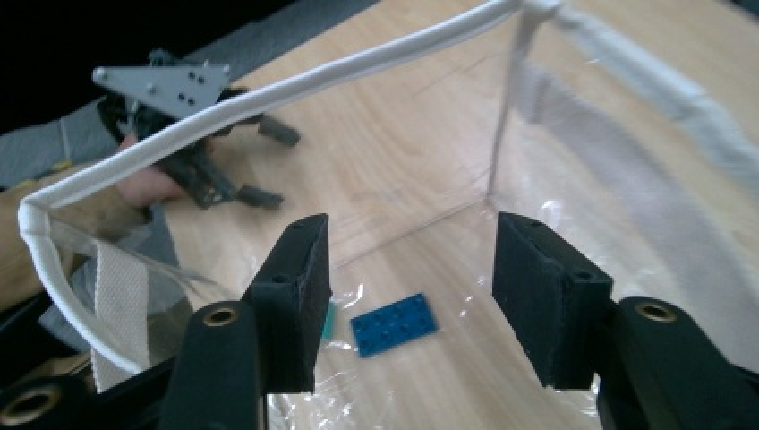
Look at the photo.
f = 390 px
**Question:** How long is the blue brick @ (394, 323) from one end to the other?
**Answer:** 6.4 centimetres

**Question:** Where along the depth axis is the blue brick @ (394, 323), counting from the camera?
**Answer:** 30.6 centimetres

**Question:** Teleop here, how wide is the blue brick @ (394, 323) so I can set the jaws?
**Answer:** 3.0 centimetres

